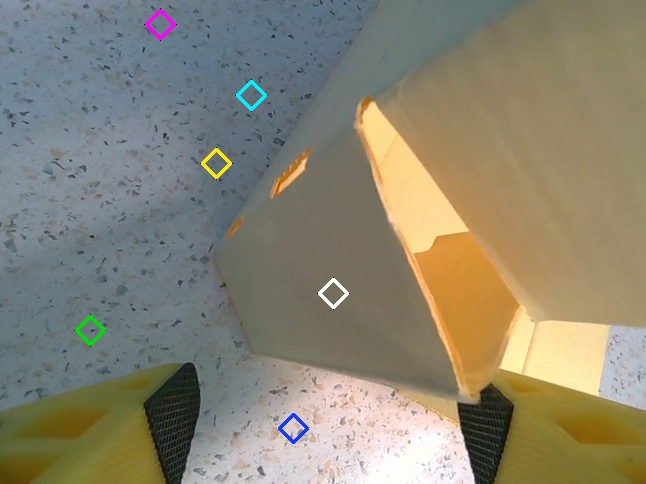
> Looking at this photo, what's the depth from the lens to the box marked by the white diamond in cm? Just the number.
7.9
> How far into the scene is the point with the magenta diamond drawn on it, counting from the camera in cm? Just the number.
16.0
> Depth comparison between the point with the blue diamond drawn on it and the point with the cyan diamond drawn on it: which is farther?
point with the cyan diamond drawn on it
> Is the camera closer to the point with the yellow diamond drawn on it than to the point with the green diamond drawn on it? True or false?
False.
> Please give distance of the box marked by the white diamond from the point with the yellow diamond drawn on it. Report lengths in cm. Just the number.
9.6
